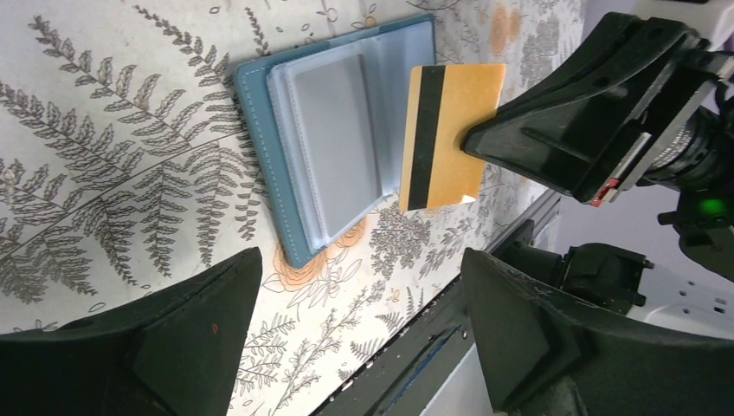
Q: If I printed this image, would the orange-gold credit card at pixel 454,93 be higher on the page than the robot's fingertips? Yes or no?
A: yes
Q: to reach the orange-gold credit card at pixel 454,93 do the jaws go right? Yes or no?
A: yes
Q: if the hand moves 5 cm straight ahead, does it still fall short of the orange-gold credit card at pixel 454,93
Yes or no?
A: yes
